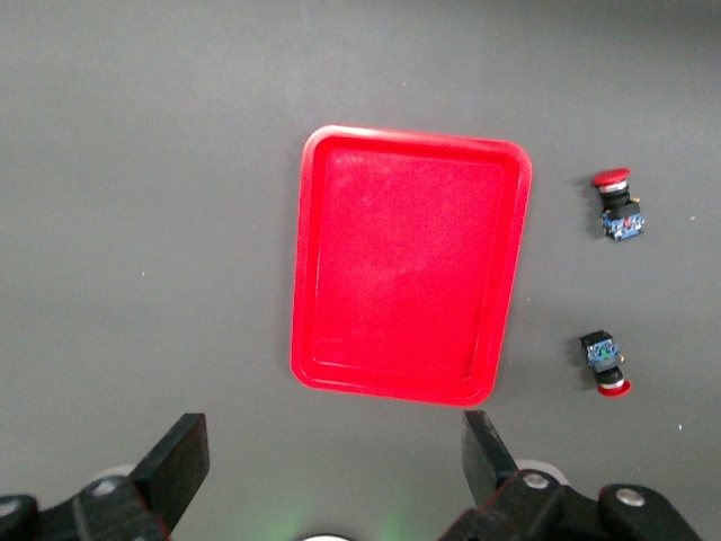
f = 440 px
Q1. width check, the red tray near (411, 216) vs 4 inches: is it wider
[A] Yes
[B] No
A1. A

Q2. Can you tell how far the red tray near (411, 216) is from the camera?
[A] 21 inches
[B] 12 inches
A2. A

